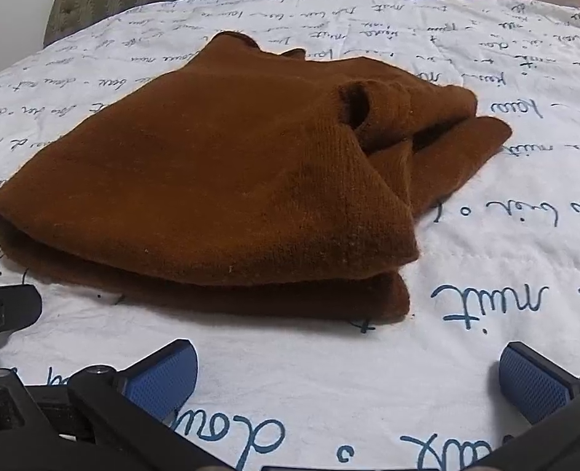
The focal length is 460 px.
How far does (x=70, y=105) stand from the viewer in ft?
1.297

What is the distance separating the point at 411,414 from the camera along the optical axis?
0.125m

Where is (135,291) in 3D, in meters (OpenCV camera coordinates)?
(-0.062, 0.022, 0.175)

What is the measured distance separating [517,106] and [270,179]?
0.745 ft

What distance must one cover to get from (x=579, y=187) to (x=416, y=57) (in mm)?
244

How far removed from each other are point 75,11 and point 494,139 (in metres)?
1.121

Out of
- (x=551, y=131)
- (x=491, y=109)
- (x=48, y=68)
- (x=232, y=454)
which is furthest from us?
(x=48, y=68)

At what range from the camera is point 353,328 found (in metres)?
0.156

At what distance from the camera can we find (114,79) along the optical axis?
43.8cm

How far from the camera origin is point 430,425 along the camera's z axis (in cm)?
12.1

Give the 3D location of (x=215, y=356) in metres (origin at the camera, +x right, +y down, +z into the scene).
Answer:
(-0.026, 0.041, 0.152)

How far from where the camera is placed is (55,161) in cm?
20.2

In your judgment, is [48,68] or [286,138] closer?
[286,138]

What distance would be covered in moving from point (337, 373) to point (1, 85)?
0.549 m

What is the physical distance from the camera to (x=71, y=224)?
173mm

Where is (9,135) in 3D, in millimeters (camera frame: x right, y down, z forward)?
(-259, -89, 354)

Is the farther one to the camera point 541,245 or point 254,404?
point 541,245

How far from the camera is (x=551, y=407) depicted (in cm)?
8.9

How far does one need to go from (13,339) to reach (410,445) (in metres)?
0.160

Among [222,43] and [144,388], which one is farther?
[222,43]

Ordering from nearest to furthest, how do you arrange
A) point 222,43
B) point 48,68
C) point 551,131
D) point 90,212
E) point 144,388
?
point 144,388 < point 90,212 < point 551,131 < point 222,43 < point 48,68

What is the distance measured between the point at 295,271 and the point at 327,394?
40mm

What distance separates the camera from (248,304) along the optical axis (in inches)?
6.34
